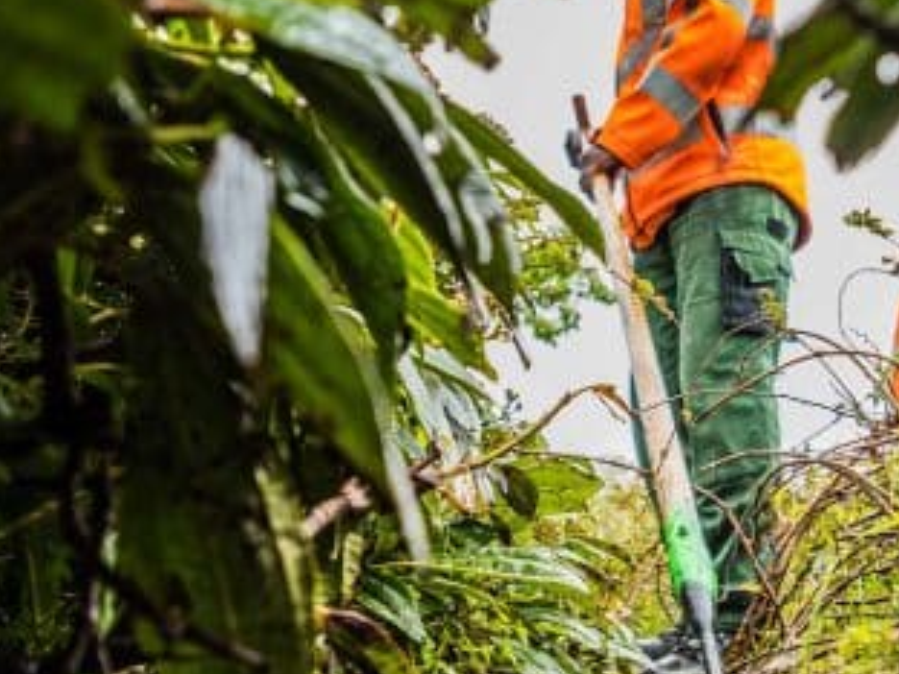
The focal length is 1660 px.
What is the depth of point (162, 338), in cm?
141.0
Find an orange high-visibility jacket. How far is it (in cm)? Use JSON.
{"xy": [698, 64], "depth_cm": 354.3}
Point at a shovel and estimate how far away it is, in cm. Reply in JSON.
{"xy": [664, 447], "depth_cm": 296.2}
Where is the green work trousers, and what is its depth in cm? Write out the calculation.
Position in the image: (727, 364)
Edges: (721, 191), (733, 629)
Apparent span = √((733 - 721)² + (629 - 191)²) = 438 px
Real span ≈ 90.8 cm
Depth = focal length · real span / apparent span = 1660 · 90.8 / 438 = 344.1 cm
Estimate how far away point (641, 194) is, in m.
3.673
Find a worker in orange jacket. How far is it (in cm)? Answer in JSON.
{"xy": [701, 194], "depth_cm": 357.4}
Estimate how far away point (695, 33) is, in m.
3.548
